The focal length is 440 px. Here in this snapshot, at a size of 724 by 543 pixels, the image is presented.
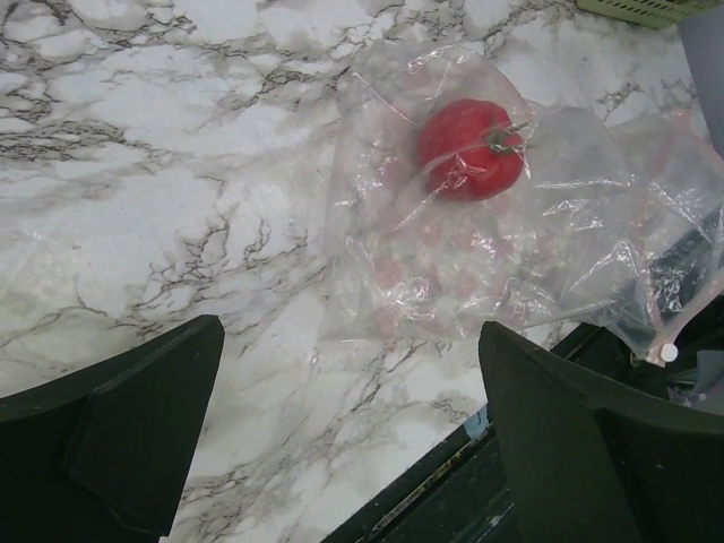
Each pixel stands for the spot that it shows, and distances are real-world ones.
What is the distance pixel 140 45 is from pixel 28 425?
0.28 metres

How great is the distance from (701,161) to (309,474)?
396 millimetres

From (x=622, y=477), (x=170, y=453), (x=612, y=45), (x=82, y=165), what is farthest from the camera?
(x=612, y=45)

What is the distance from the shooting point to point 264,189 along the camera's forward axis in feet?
0.99

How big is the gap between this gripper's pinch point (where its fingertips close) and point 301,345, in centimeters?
16.5

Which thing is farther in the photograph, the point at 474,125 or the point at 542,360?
the point at 474,125

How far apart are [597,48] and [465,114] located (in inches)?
12.61

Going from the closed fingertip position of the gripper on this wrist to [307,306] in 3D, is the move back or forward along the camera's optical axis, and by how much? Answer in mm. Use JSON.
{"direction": "forward", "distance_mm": 163}

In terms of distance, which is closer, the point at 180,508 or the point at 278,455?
the point at 180,508

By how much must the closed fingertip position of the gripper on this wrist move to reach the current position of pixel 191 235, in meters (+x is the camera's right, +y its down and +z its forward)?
(-0.102, -0.045, 0.128)

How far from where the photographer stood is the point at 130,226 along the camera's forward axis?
260 mm

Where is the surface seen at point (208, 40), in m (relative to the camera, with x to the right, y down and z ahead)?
(-0.104, -0.158, 0.292)

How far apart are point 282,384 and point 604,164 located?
26.8 cm

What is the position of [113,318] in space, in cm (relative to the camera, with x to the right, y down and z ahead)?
(-14.4, 2.4, 25.2)

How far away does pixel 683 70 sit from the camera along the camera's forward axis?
621 mm

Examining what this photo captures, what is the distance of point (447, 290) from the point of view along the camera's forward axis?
1.233 feet

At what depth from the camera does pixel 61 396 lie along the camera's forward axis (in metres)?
0.08

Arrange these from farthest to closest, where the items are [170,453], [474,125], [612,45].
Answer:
[612,45]
[474,125]
[170,453]

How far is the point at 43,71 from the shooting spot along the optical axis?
0.24 m

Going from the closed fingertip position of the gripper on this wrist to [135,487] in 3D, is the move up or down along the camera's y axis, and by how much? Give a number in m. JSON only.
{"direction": "down", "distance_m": 0.026}

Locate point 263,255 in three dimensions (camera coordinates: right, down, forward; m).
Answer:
(-0.069, -0.015, 0.299)

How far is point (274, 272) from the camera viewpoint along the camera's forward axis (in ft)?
0.99

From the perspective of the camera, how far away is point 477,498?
14.80 inches

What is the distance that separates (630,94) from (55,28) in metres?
0.59

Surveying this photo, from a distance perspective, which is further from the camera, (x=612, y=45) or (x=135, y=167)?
(x=612, y=45)

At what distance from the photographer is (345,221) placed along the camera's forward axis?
333 millimetres

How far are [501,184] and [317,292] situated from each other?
0.16 meters
